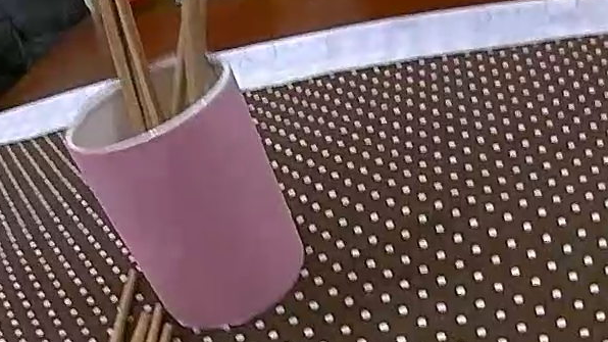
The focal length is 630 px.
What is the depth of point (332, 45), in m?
0.494
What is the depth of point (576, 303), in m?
0.244
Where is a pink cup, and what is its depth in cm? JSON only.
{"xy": [188, 192], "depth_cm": 25.6}
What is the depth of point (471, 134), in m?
0.354
